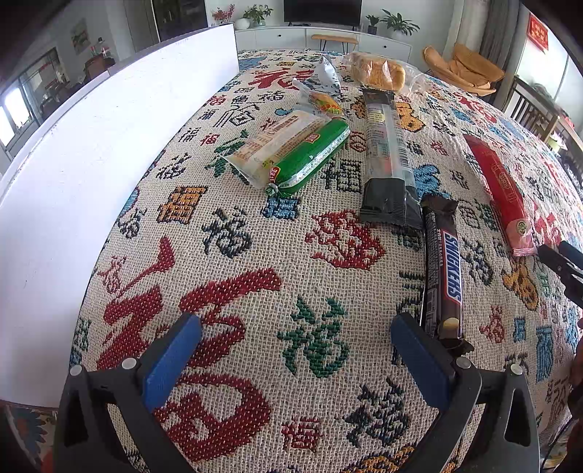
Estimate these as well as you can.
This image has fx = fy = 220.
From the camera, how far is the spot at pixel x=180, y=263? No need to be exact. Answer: ~124 mm.
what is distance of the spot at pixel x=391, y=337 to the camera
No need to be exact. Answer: ~103 mm.
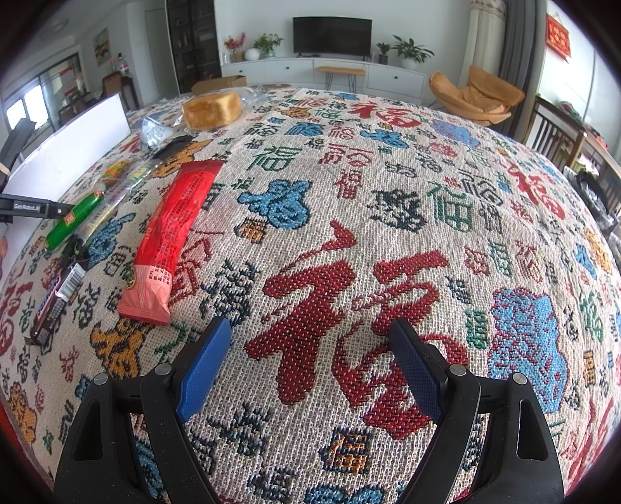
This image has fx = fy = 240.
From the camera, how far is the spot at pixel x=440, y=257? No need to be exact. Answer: ~145 mm.
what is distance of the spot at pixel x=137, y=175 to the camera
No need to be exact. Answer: ~200 mm.
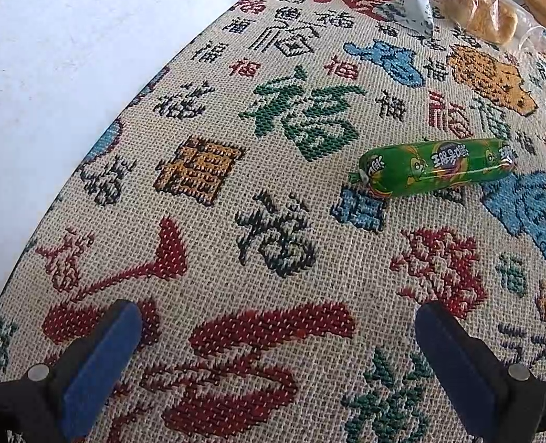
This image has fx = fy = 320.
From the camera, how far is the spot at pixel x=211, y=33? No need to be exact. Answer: ~204 mm.
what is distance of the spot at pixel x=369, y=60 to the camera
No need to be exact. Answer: ~194 mm.
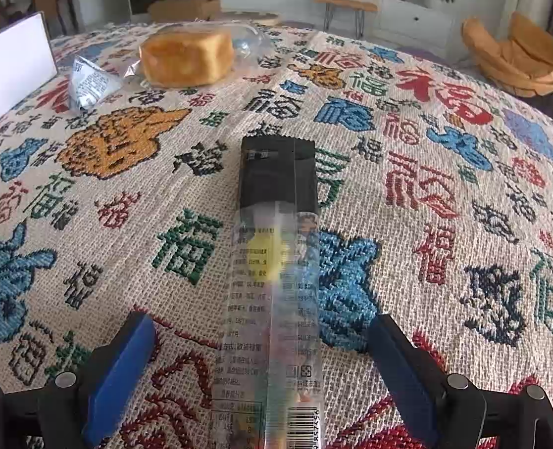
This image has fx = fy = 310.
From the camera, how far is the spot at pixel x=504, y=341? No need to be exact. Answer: ~110 mm.
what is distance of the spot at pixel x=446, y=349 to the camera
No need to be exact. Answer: ~110 mm.
